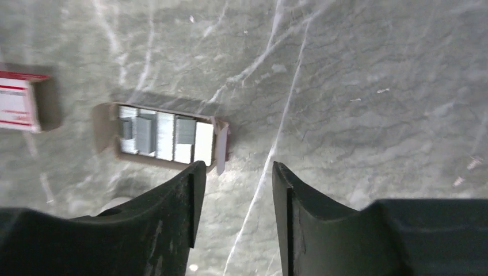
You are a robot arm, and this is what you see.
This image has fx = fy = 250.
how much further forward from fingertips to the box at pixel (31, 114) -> About 3.9 centimeters.
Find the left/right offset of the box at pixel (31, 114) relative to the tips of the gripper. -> Left: 14.4 centimeters.
